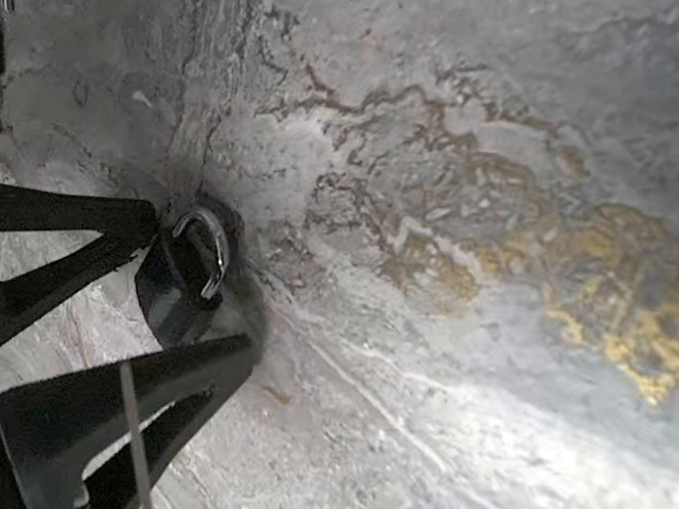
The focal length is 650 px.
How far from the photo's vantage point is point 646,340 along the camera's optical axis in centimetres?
12.9

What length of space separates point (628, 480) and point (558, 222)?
1.74 inches

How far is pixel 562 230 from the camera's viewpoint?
135mm

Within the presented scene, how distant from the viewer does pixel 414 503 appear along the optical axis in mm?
169

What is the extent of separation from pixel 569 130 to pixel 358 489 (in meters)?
0.100

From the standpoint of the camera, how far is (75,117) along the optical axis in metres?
0.265

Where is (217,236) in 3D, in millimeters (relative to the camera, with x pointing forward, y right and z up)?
(204, -41, 6)

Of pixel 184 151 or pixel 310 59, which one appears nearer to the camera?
pixel 310 59

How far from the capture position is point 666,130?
12.2cm

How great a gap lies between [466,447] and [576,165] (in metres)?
0.062

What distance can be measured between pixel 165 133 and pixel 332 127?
7.8 cm

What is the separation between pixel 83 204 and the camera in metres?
0.204

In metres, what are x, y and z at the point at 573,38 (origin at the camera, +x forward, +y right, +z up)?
(0.129, 0.039, 0.037)

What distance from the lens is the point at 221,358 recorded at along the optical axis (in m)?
0.179

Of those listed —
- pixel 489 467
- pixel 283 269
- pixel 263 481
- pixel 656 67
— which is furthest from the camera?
pixel 263 481

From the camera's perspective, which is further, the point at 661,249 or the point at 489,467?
the point at 489,467

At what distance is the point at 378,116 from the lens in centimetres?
15.8

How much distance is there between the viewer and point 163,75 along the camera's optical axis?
215 mm

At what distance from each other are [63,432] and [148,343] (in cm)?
10.7

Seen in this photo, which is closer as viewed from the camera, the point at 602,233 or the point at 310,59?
the point at 602,233

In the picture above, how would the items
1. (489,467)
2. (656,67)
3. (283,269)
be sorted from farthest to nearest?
(283,269) → (489,467) → (656,67)

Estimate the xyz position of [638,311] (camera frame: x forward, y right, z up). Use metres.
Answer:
(0.129, 0.048, -0.008)
